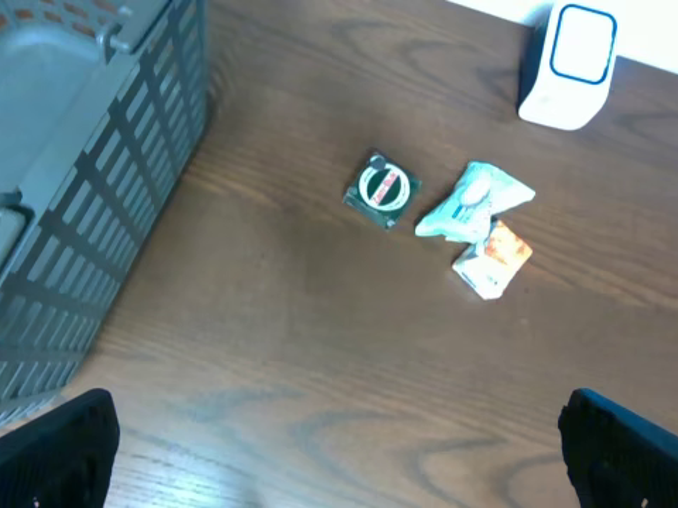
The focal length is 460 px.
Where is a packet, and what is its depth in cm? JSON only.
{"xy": [490, 191], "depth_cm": 49.4}
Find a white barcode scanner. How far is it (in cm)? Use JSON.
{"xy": [568, 62], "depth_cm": 51.4}
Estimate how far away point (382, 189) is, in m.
0.49
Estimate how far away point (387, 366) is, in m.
0.47
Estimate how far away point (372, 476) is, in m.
0.44
